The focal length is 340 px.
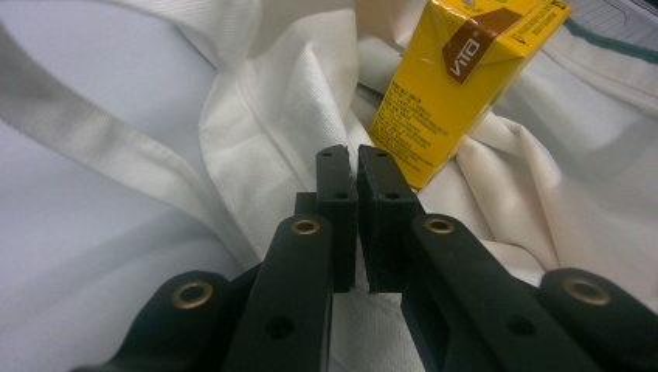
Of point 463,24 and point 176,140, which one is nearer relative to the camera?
point 463,24

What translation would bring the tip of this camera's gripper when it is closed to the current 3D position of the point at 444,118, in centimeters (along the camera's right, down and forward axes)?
(4.5, -2.5, 3.7)

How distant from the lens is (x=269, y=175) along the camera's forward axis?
171mm

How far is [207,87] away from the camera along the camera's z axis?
8.75 inches

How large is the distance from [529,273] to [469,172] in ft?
0.229

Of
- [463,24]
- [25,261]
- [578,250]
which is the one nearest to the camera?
[463,24]

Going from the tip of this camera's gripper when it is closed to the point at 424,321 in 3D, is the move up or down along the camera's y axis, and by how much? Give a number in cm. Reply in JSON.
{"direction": "down", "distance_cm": 3.4}

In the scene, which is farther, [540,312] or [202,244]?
[202,244]

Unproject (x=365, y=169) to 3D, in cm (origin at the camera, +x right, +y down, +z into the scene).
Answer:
(1.1, -0.5, 10.3)

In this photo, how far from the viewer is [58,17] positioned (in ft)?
0.764

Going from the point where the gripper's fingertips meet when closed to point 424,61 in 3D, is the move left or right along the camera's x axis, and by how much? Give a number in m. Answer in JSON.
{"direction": "right", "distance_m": 0.034}

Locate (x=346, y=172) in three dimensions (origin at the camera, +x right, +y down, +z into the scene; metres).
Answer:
(0.005, -0.004, 0.101)

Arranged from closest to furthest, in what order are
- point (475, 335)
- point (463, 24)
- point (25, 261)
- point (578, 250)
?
point (475, 335)
point (463, 24)
point (25, 261)
point (578, 250)

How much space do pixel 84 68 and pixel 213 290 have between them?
222 millimetres

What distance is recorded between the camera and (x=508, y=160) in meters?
0.215

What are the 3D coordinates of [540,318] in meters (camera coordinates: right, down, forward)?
(0.032, 0.020, 0.051)

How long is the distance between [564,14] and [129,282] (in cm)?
21.8

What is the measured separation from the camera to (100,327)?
0.137 m

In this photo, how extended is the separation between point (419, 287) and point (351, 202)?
2.6cm

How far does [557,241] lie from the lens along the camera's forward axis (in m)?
0.184

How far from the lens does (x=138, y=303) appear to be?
5.70 inches

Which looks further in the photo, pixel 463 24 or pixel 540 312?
pixel 463 24

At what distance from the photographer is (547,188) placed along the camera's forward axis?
193 mm

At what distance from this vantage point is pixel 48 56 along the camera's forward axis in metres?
0.211

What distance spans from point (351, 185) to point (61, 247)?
0.142 meters

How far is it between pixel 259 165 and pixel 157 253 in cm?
6.4

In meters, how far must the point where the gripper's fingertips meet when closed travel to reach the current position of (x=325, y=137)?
0.039
